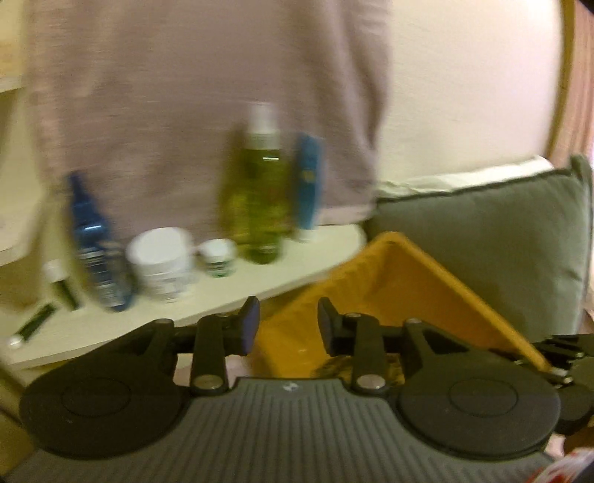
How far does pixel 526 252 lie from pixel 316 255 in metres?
0.28

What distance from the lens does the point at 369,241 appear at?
1.510 feet

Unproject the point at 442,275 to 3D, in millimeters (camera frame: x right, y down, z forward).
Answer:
(165, 43, 271)

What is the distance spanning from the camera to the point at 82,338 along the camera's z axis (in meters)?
0.21

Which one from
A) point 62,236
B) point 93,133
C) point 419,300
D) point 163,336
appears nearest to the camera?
point 163,336

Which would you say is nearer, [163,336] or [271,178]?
[163,336]

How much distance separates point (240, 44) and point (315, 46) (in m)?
0.08

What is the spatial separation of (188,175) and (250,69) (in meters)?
0.12

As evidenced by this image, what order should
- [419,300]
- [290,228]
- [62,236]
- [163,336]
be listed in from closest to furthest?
[163,336] < [62,236] < [419,300] < [290,228]

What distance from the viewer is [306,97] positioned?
0.29 meters

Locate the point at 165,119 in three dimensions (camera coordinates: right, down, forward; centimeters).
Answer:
(-11.8, -10.8, 22.4)

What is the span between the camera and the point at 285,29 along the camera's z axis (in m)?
0.23

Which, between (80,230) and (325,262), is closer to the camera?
(80,230)

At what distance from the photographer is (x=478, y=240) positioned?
1.009ft

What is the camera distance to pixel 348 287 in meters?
0.33

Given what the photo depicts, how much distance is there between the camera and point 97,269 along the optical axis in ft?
0.70

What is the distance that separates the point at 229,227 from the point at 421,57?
17.42 inches

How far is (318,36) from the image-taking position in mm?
245

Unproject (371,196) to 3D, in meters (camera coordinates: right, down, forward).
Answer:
(0.127, -0.062, 0.432)

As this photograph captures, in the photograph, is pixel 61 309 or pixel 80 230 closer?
pixel 80 230

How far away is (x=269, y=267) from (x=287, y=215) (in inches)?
2.96

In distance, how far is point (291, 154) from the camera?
31.7 centimetres
